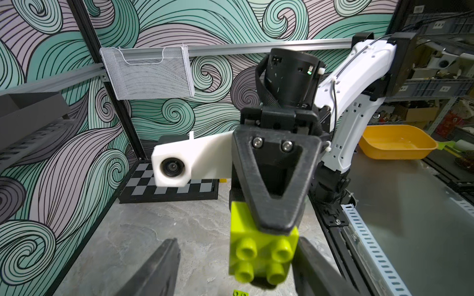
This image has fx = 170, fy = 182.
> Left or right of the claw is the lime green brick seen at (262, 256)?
right
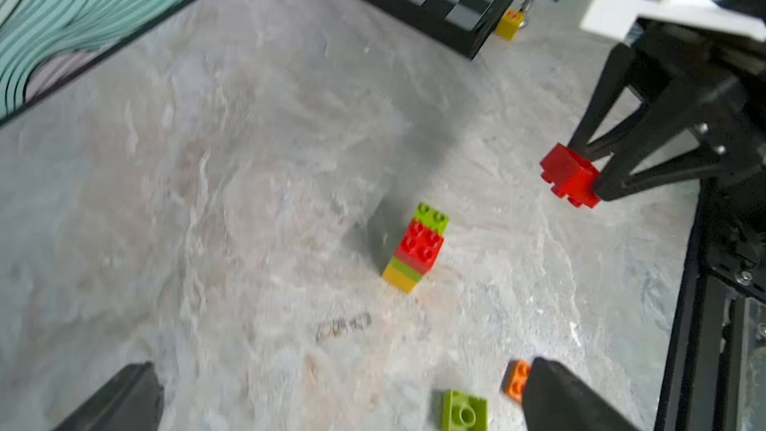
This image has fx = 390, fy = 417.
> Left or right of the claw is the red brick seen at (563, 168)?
right
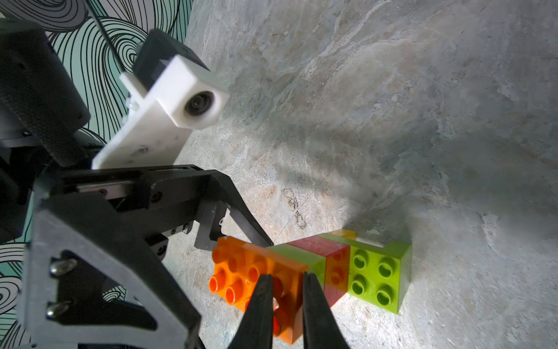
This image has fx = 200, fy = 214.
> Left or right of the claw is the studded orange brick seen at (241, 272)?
left
